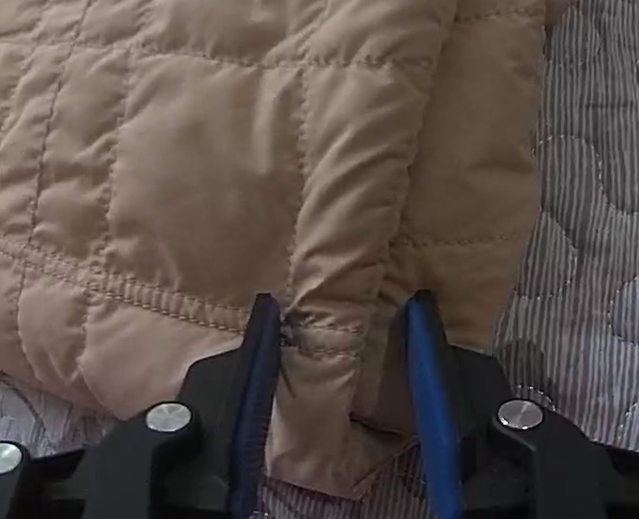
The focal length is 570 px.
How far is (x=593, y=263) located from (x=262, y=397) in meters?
0.091

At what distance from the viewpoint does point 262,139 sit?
127mm

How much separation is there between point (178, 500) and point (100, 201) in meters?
0.095

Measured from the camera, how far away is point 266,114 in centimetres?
12.7

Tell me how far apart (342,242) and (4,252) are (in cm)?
11.3

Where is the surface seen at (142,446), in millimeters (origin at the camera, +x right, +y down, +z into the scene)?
(-25, 28, 76)

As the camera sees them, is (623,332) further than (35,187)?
No

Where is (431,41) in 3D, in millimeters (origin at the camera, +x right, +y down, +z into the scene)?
(25, -48, 116)

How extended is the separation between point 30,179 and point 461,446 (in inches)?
5.54

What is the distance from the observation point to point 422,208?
124 mm

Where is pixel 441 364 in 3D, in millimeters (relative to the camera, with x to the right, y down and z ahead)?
(21, 19, 98)

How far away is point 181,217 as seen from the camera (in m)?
0.134

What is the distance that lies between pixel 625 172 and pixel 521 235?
40 mm

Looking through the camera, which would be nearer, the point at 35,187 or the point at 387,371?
the point at 387,371

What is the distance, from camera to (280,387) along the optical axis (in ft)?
0.409

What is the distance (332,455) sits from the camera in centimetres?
12.4

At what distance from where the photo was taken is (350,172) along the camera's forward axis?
11.6 cm

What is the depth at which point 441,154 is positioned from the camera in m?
0.123

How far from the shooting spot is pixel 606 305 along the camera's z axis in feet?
0.433

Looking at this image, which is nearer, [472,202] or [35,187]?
[472,202]

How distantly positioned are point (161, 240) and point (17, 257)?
0.058 meters
